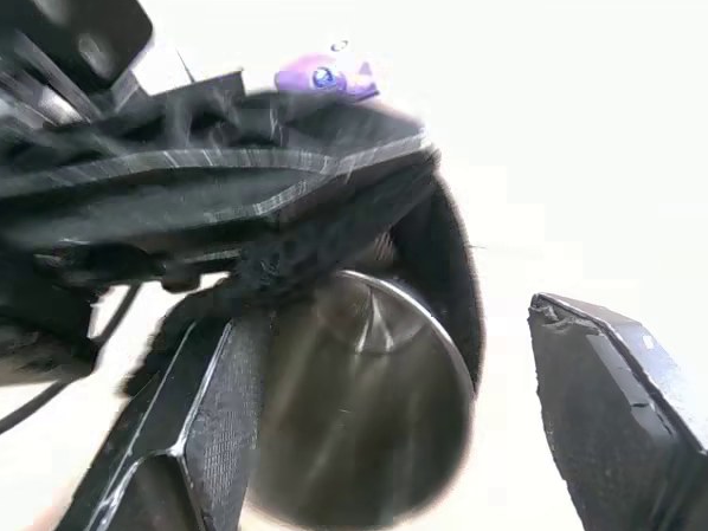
How far apart are pixel (210, 464) and pixel (284, 143) in real space, point to point?
1) 74 mm 2) 49 mm
2)
Looking at this photo, is pixel (210, 464) or pixel (2, 17) farther from where the picture was taken?
1) pixel (2, 17) 2) pixel (210, 464)
1)
I'd like the distance from the camera to pixel (73, 95).
1) 106 mm 2) 51 mm
1)
Could you work out the distance between pixel (167, 175) and pixel (73, 95)?
1) 57 mm 2) 12 mm 3) 6 mm 4) 26 mm
1)
Please compute the straight-line distance between pixel (320, 207) and pixel (559, 388).
1) 53 mm 2) 35 mm
1)
